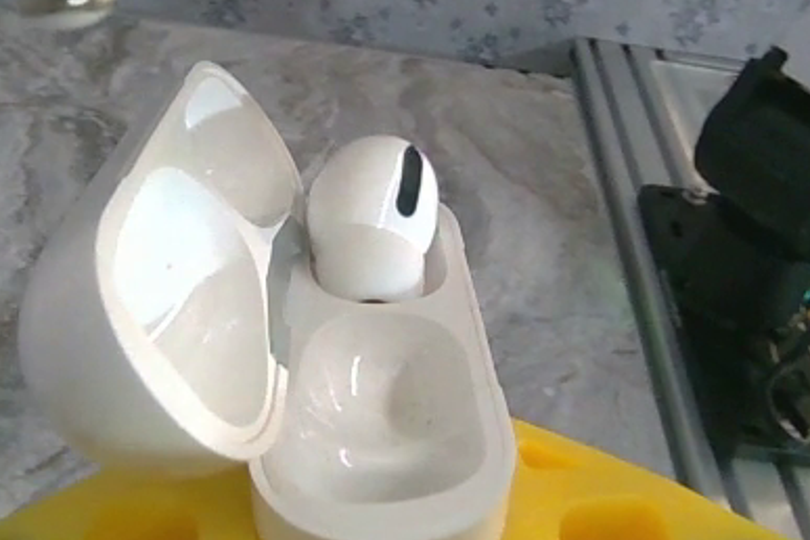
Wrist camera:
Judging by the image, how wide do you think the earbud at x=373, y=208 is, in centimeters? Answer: About 1.3 cm.
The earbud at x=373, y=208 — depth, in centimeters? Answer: Roughly 8.0 cm.
